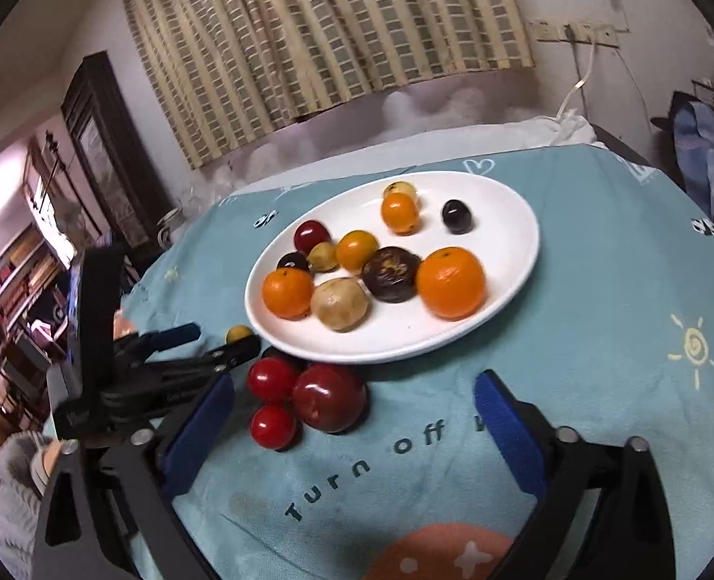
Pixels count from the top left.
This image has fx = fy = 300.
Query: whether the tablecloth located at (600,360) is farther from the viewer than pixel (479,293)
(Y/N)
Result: N.
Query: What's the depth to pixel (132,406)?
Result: It's about 0.116 m away.
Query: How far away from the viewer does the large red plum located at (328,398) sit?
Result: Roughly 0.148 m from the viewpoint.
